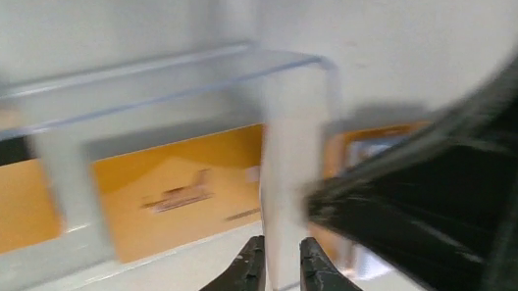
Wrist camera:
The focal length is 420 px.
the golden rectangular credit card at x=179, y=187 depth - 0.21 meters
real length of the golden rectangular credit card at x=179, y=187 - 0.08 meters
